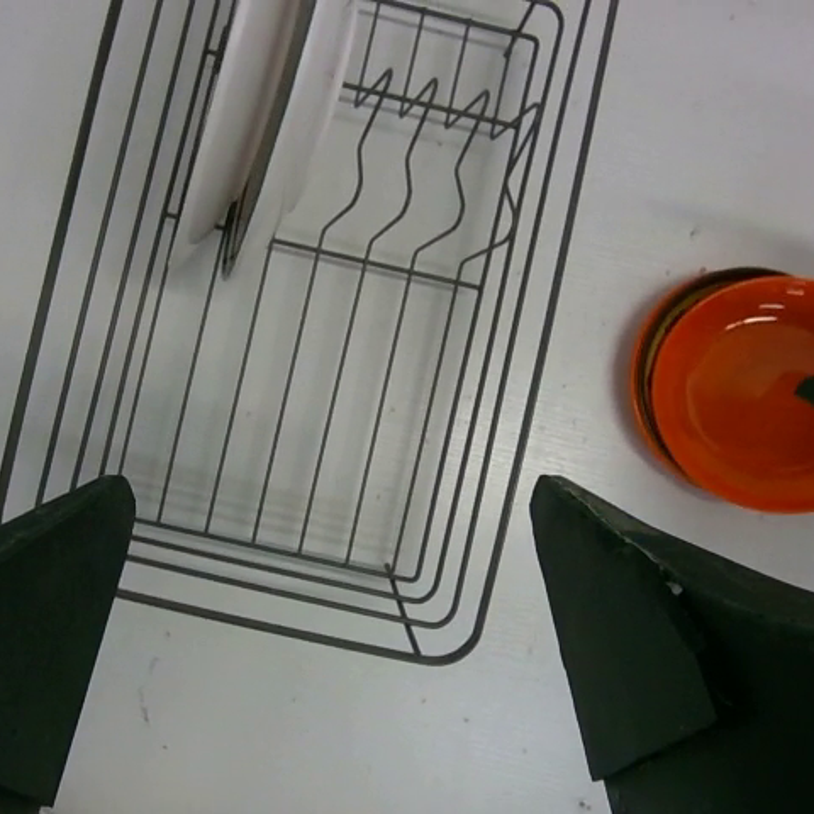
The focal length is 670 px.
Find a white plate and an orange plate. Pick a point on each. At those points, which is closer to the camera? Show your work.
White plate: at (253, 60), depth ~ 25.0 cm
Orange plate: at (743, 436), depth ~ 43.4 cm
Depths: 25.0 < 43.4
Answer: white plate
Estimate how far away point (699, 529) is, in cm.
44.2
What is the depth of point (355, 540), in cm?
43.2
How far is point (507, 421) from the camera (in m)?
0.438
